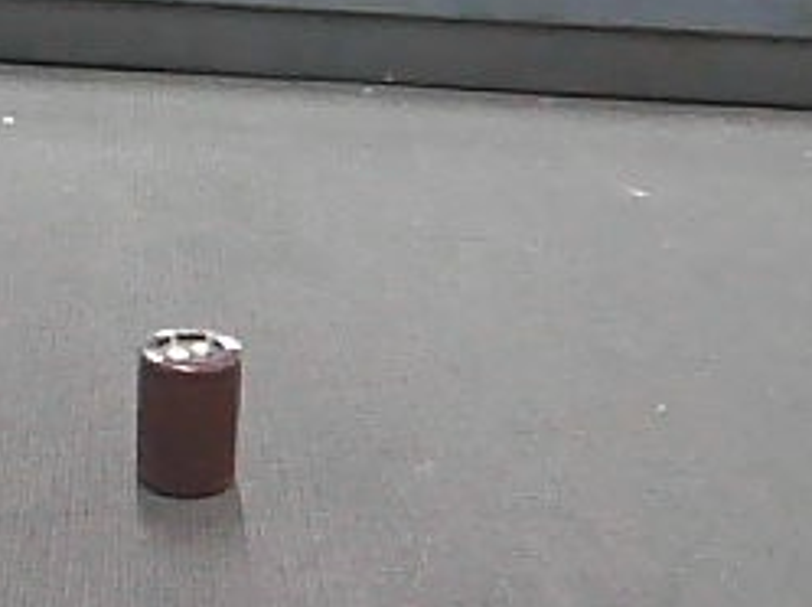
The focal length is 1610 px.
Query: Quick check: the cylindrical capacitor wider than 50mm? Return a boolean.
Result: False
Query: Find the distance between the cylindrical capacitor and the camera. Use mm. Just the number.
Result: 453
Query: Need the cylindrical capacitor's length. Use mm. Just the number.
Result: 48
